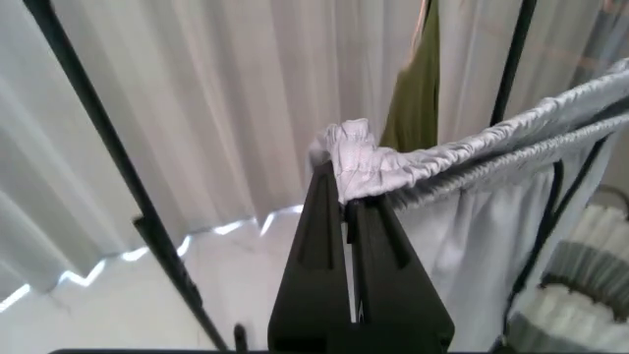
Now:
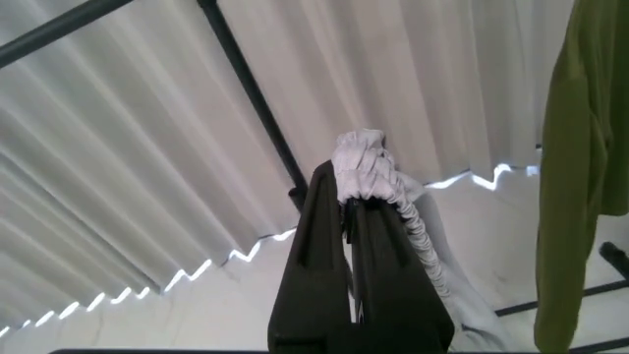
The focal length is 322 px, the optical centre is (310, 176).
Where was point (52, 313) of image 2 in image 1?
out of view
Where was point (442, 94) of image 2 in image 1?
[308, 126]
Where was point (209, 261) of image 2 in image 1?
[28, 286]
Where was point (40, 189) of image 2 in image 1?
out of view
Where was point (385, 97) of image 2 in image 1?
[256, 121]
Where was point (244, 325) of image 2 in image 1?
out of view
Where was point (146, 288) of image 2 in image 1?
out of view
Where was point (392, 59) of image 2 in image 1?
[265, 87]
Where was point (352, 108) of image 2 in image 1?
[222, 127]
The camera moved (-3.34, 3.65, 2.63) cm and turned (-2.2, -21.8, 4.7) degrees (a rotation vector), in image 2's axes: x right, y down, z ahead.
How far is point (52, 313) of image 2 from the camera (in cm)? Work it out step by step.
Same point in image 1: out of view, so can't triangulate
Depth by eye ≈ 184.8 cm
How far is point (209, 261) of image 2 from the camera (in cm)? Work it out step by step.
Same point in image 1: (28, 286)
Lens distortion: small
With the camera's turn undone = (28, 286) rotated by (2.2, 21.8, -4.7) degrees = (205, 266)
Disparity in y = 266 − 261 = 5 px, too small to triangulate
Depth by eye ≈ 164.7 cm
